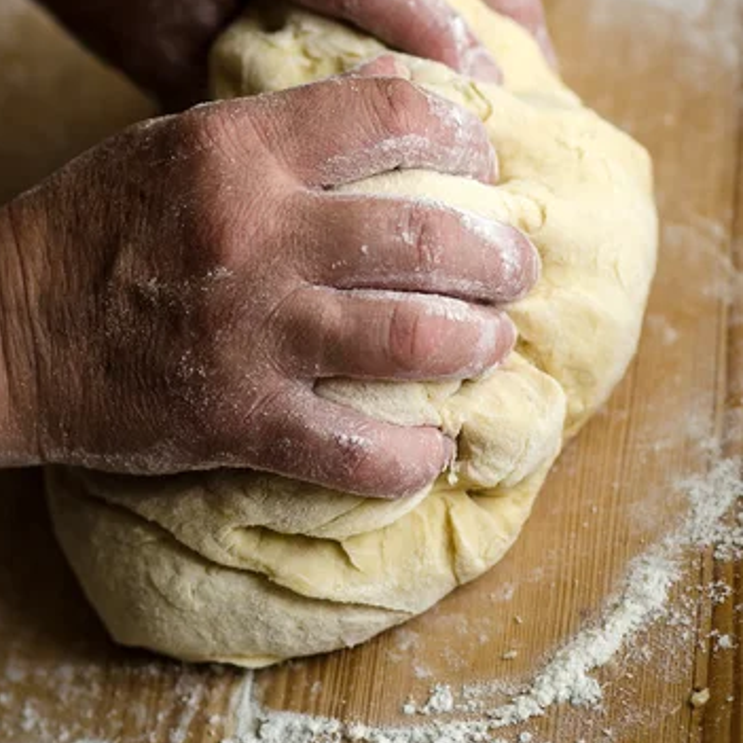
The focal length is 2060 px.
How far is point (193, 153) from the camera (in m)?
0.591
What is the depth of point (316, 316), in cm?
57.9
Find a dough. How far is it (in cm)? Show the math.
Location: (500, 420)
Edge pixels: (202, 655), (583, 109)
Span in the image = √((583 - 202)² + (655 - 109)²) = 666 px
Physical span ≈ 20.5 cm
Depth = focal length × physical span / span in the image = 2060 × 20.5 / 666 = 63.4 cm
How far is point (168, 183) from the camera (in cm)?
59.2
